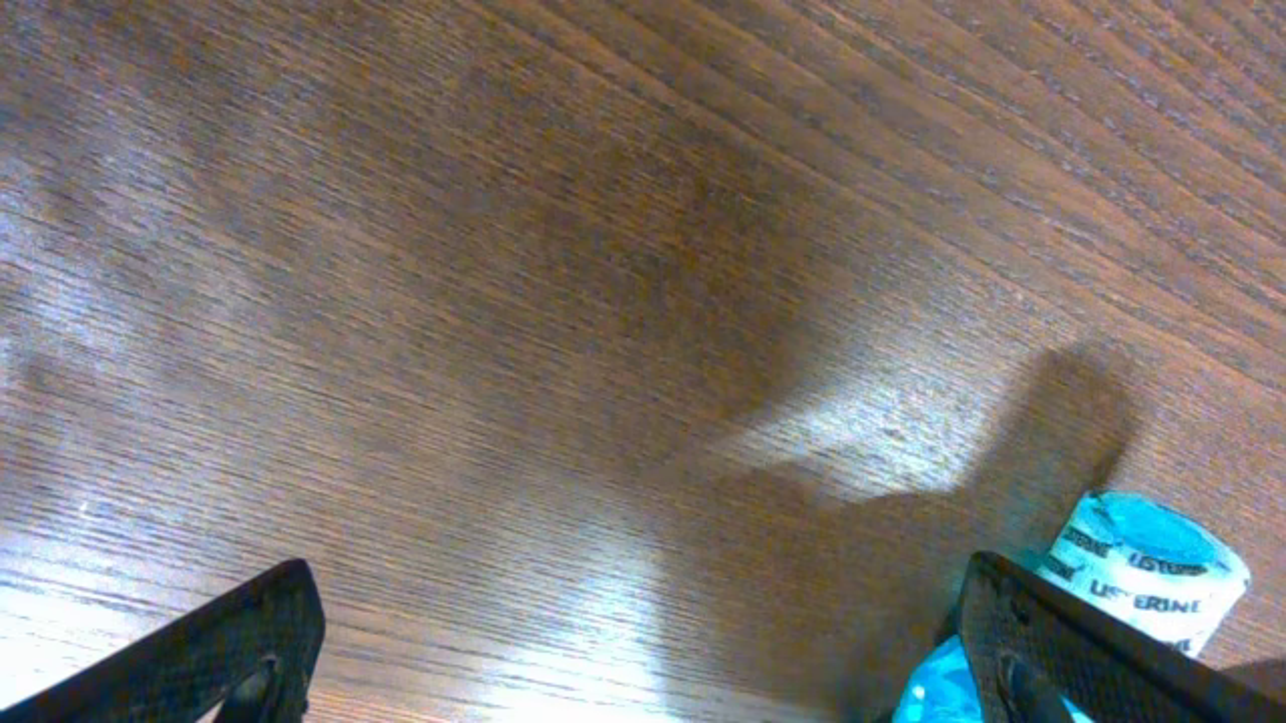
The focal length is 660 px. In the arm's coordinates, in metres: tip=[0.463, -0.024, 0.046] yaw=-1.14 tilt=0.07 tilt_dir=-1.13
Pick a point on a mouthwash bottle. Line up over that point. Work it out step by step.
Mouthwash bottle: at (1136, 559)
Going straight down, the gripper lands at: (624, 409)
Error right in the picture ≈ 0.116 m
Error up in the picture ≈ -0.032 m
Picture right, in the arm's axes = (cos(yaw), sin(yaw)) = (cos(-1.14), sin(-1.14)) = (0.418, -0.909)
Picture up, in the arm's axes = (-sin(yaw), cos(yaw)) = (0.909, 0.418)
Move = error right × picture right + error up × picture up = 0.116 × (0.418, -0.909) + (-0.032) × (0.909, 0.418) = (0.019, -0.119) m
Target = tip + move = (0.463, -0.024) + (0.019, -0.119) = (0.482, -0.143) m
Length of the move = √(0.019² + (-0.119)²) = 0.121 m
Lined up before the move (within 0.02 m)? 0.121 ≥ 0.02, so no
